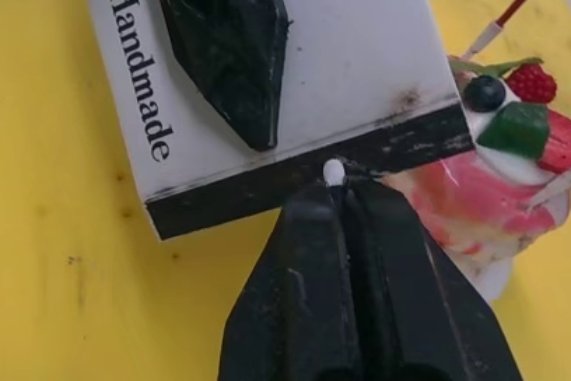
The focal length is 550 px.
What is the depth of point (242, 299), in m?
0.071
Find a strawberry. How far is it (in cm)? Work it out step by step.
Location: (531, 83)
Edge pixels: (516, 68), (550, 101)
Apparent span = sqrt((550 - 516)^2 + (101 - 68)^2) = 47 px
True span ≈ 1.8 cm
Depth = focal length * true span / apparent span = 550 * 1.8 / 47 = 21.1 cm
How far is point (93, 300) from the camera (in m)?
0.184
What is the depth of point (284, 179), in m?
0.129
